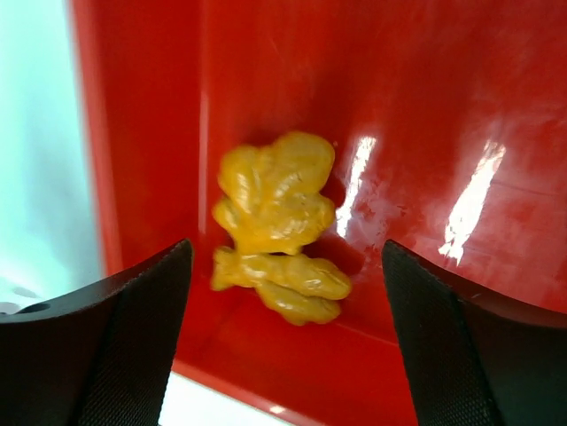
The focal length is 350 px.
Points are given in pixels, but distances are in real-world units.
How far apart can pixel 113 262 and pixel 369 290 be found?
157mm

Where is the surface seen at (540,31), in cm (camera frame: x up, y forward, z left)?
(7.8, 14.6, -10.8)

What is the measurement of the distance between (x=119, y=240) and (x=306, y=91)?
5.22 inches

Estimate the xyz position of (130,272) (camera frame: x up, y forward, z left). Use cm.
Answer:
(-1.8, 11.0, 5.0)

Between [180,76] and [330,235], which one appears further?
[330,235]

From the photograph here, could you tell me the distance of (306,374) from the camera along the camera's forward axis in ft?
0.684

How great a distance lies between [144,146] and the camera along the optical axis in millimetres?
185

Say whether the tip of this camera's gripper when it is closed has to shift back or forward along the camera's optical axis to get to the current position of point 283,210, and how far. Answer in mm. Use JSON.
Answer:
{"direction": "forward", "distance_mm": 49}

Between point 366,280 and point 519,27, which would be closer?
point 519,27

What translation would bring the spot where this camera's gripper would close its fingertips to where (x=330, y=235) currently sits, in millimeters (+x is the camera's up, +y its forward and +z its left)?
(4, 73, -29)

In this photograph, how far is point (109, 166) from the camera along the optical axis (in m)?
0.173

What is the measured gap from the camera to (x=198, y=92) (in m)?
0.211

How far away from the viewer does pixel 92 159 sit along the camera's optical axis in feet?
0.562

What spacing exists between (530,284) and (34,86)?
37.3 centimetres

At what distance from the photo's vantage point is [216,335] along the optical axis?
226 mm

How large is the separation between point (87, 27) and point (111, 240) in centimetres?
10.5

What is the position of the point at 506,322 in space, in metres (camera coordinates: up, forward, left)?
(-0.021, 0.068, -0.043)

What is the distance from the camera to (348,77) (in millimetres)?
182

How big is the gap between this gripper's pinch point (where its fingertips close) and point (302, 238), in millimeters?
56

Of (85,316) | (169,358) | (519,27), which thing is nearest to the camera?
(85,316)

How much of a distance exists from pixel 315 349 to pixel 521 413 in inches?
6.64

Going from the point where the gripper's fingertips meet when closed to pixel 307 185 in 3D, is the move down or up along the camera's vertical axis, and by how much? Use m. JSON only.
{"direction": "up", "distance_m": 0.033}

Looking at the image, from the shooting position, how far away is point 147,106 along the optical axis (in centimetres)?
17.8

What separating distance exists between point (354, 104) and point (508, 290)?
5.33 inches

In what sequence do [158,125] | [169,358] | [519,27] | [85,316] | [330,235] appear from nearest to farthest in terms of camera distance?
[85,316] < [169,358] < [519,27] < [158,125] < [330,235]

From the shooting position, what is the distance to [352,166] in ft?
0.656
